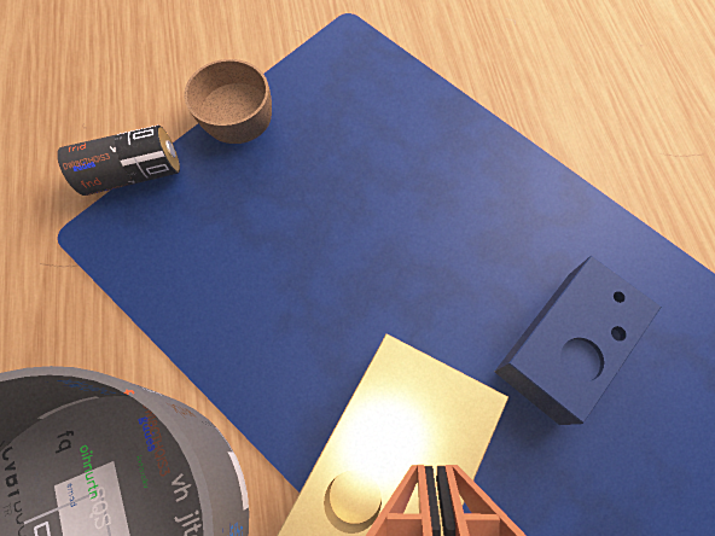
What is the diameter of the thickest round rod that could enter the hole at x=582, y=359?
20 mm
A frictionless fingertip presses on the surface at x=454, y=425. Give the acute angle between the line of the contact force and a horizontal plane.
90 degrees
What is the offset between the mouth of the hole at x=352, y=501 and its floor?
21 mm
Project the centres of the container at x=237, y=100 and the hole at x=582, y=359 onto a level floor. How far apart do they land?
234 mm
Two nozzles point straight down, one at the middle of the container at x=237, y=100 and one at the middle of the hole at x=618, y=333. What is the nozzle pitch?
242 mm
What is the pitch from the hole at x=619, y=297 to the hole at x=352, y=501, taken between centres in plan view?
151 mm
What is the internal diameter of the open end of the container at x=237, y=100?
43 mm
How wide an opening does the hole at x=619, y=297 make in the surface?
6 mm
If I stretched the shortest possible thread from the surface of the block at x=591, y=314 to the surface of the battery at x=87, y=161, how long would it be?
201 mm
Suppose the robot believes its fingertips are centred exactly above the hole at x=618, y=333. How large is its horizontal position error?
109 mm
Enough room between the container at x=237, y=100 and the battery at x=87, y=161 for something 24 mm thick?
no
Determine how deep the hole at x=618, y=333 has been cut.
5 mm
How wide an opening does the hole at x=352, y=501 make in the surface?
23 mm
